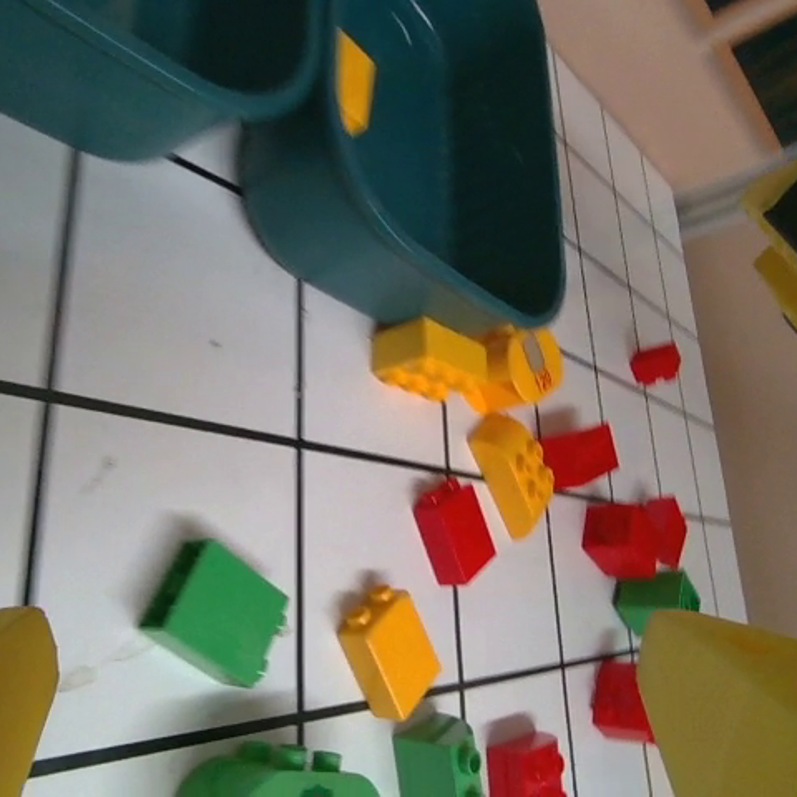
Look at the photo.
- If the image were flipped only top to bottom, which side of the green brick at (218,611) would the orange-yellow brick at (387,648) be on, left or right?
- right
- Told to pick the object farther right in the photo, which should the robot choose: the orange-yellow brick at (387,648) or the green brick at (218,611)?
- the orange-yellow brick
